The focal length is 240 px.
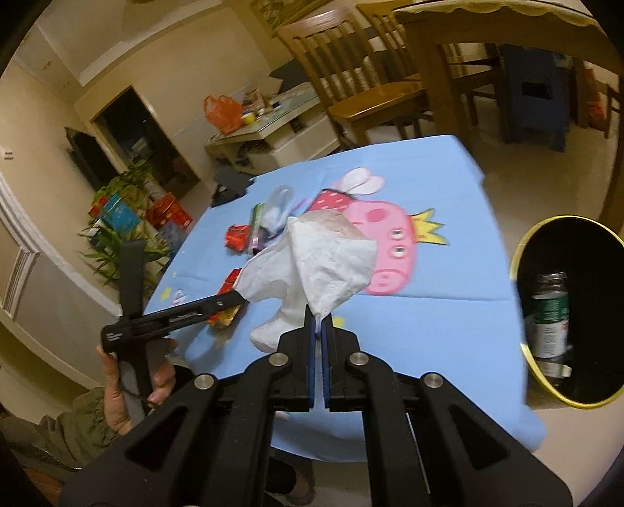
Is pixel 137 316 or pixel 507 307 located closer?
pixel 507 307

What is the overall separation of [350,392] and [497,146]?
1457mm

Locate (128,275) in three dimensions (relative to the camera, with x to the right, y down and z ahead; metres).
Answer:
(-0.185, 0.025, 0.182)

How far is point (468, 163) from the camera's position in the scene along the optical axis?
11.38 inches

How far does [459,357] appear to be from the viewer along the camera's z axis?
0.15 metres

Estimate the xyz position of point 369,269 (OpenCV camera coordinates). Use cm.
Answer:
(2.9, 1.0, 12.8)

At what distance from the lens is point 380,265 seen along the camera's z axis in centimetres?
24.6

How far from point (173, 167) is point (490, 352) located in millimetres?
4322

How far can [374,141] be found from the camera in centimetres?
146.8

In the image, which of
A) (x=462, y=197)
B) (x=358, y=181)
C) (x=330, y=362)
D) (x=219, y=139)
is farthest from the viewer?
(x=219, y=139)

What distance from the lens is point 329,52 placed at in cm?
85.7

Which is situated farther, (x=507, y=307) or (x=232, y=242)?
(x=232, y=242)

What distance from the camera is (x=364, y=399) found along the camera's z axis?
66mm

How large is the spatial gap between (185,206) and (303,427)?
2.99 meters

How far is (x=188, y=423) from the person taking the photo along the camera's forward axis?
1.88 inches

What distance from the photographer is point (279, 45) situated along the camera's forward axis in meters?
2.43

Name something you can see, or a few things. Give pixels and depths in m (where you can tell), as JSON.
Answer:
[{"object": "yellow-rimmed bin", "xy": [574, 312]}, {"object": "blue tablecloth", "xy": [429, 312], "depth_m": 0.187}, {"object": "crumpled white tissue", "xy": [323, 257], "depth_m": 0.127}, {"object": "green-labelled bottle", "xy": [550, 312]}]

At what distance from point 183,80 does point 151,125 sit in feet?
2.54
